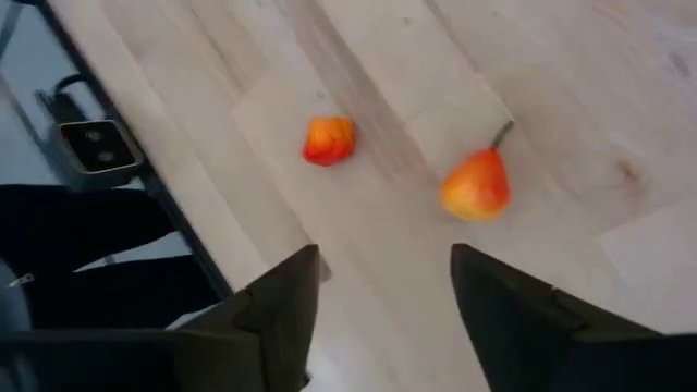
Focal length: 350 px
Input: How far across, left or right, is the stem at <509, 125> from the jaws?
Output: Right: 0.069 m
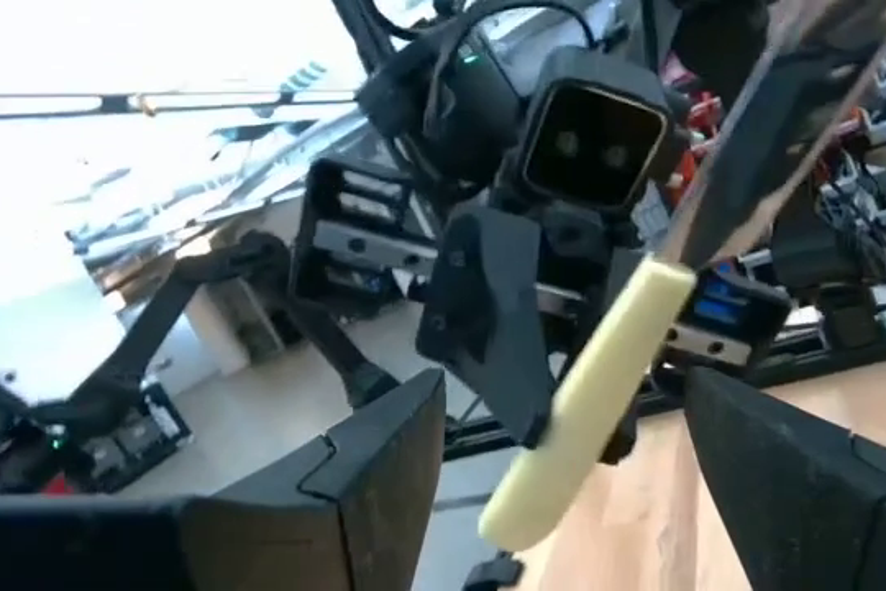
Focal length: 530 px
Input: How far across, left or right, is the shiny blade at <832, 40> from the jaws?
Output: Right: 0.040 m
